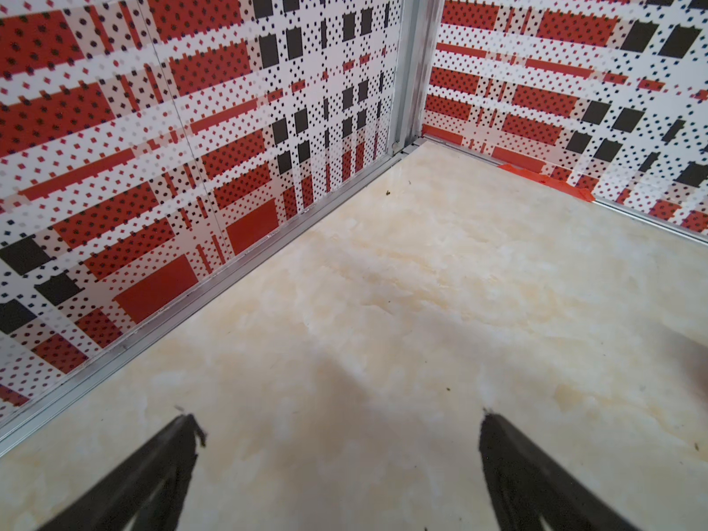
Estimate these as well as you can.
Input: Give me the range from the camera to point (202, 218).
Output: 11.3 inches.
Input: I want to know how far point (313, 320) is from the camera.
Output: 9.5 inches.
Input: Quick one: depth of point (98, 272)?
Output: 9.1 inches.
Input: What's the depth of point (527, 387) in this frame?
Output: 8.5 inches.
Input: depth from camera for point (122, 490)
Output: 2.5 inches.
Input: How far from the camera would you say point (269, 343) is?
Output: 8.9 inches.
